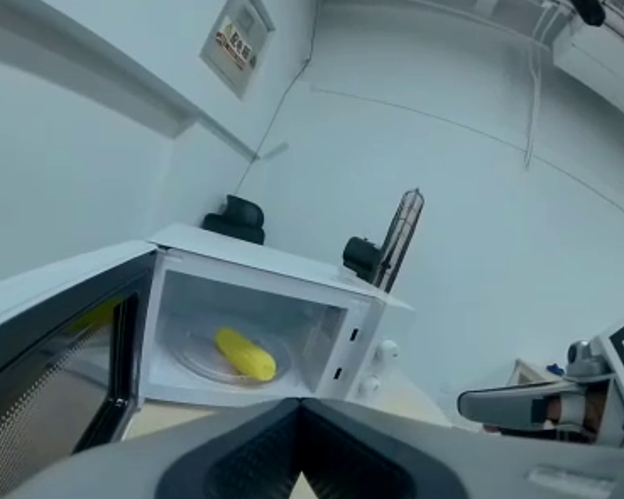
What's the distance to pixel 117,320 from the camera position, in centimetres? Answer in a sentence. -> The estimated depth of pixel 117,320 from the camera is 21.8 centimetres.
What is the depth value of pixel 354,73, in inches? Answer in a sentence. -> The range from the camera to pixel 354,73 is 66.7 inches.
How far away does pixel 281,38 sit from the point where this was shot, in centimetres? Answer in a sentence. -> Relative to the camera, pixel 281,38 sits at a depth of 143.0 centimetres.
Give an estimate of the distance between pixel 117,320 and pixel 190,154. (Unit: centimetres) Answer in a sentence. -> The estimated distance from pixel 190,154 to pixel 117,320 is 119.8 centimetres.
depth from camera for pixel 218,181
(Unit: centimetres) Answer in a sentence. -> Pixel 218,181 is at a depth of 146.4 centimetres.
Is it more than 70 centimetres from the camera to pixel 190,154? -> Yes
